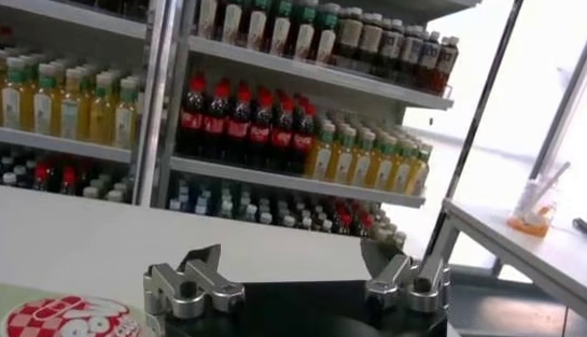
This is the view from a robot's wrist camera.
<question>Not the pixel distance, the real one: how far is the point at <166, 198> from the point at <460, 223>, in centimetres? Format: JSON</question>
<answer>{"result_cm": 93.0}</answer>
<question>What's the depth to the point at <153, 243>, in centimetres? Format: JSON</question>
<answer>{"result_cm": 47.4}</answer>
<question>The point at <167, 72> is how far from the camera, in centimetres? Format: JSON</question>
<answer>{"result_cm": 91.8}</answer>
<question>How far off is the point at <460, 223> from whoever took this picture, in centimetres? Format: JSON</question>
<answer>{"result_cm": 106.1}</answer>
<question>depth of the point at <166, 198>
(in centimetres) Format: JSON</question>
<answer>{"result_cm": 118.5}</answer>
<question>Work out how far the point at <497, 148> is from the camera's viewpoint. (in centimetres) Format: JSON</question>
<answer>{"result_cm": 204.2}</answer>
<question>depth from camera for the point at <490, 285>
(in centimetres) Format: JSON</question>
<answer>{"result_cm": 238.5}</answer>
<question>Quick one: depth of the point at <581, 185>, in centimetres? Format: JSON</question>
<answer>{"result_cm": 216.8}</answer>
